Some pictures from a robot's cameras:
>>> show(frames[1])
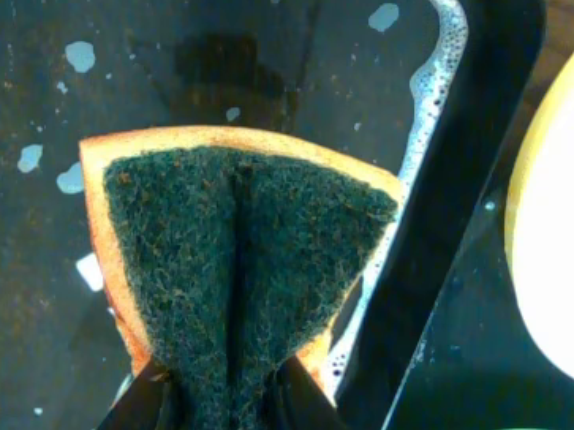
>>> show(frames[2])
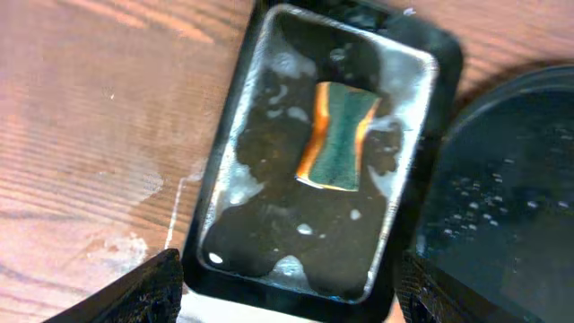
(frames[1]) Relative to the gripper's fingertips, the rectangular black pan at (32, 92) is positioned 7 cm left, 2 cm up and 11 cm forward.
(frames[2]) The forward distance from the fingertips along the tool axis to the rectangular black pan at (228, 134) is 18 cm.
